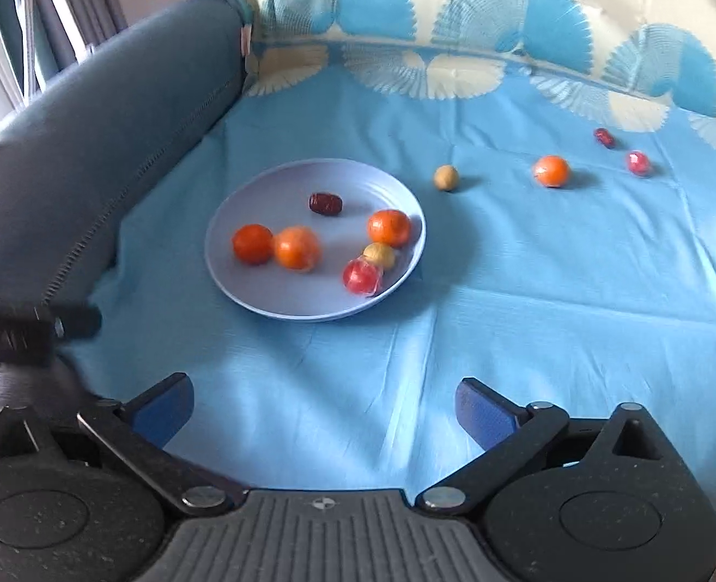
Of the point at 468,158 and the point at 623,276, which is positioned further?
the point at 468,158

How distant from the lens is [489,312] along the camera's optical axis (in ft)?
1.05

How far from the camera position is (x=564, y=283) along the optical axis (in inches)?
13.05

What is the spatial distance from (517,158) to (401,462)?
363 mm

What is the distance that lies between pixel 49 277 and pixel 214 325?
0.17 m

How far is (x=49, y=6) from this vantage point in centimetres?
49.4

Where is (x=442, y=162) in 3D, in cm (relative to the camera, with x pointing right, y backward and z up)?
(9.8, -44.4, 14.6)

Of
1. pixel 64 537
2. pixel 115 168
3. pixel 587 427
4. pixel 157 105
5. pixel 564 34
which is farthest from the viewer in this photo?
pixel 564 34

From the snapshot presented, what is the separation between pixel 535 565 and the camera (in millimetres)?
42

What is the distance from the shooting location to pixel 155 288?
34.6 cm

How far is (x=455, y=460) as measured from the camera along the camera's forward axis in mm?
251

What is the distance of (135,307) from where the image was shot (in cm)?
33.3

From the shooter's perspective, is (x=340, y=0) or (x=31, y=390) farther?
(x=340, y=0)

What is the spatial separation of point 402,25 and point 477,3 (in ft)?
0.42

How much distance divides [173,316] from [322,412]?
158 millimetres

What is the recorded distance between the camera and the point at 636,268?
33.3cm

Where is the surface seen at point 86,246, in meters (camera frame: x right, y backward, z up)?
(-0.268, -0.339, 0.043)

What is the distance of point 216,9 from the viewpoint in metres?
0.52

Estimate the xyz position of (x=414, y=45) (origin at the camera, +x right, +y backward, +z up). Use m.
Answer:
(0.099, -0.574, 0.396)

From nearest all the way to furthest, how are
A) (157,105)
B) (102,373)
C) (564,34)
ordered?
1. (102,373)
2. (157,105)
3. (564,34)

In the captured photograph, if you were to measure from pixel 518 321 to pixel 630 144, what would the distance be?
0.36 m

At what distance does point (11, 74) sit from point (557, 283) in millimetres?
1236
